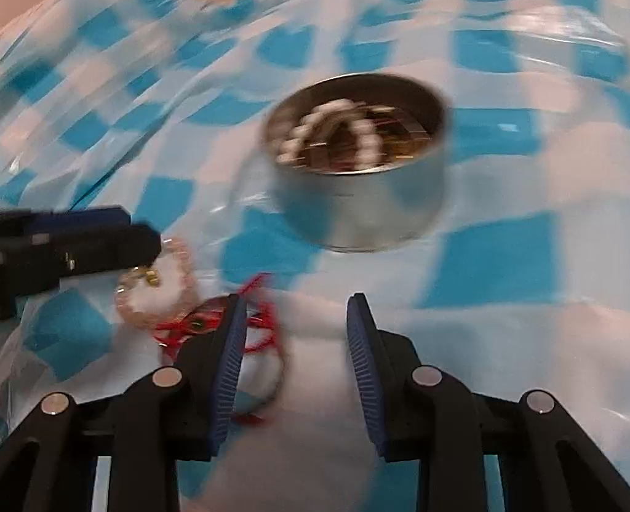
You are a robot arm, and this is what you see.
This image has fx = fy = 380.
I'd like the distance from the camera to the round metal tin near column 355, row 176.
149 mm
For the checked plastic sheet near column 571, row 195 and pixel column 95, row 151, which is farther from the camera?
pixel column 95, row 151
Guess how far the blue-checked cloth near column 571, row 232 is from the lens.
127 mm
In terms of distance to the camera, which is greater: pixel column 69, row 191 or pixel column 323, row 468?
pixel column 69, row 191
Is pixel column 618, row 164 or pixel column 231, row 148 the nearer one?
pixel column 618, row 164
